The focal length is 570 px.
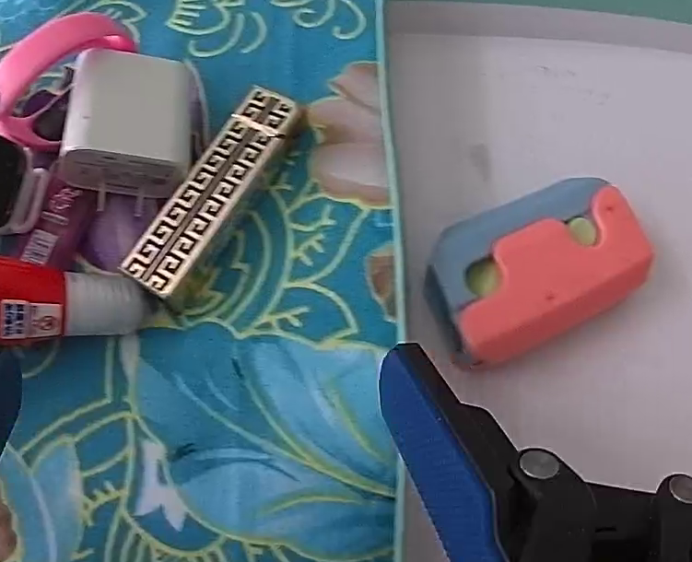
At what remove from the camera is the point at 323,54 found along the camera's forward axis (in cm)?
20.9

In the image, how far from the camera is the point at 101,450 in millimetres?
150

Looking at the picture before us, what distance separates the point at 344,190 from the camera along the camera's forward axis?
187 millimetres

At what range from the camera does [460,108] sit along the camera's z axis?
0.199 metres

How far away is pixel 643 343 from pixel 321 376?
108mm

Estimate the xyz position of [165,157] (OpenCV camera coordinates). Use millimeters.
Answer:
(-55, -38, 165)

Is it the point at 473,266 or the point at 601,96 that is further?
the point at 601,96

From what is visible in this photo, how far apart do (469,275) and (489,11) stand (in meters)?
0.113

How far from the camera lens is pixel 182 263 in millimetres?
162

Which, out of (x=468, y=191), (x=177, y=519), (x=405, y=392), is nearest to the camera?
(x=405, y=392)

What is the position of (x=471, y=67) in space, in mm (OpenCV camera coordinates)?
(52, -79, 205)

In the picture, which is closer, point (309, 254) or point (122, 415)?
point (122, 415)

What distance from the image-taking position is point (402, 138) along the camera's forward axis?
0.192 metres

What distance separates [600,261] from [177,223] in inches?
5.08

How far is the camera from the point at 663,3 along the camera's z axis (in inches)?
7.69

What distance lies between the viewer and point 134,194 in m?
0.181

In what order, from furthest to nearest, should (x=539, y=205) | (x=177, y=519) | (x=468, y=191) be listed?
(x=468, y=191), (x=539, y=205), (x=177, y=519)

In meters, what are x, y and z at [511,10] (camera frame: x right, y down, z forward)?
(0.071, -0.102, 0.200)

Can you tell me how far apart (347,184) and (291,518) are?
107mm

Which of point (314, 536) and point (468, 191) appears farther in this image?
point (468, 191)

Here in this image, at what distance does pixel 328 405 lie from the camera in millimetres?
161

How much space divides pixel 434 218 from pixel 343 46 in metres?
0.082

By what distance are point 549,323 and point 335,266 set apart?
0.224ft
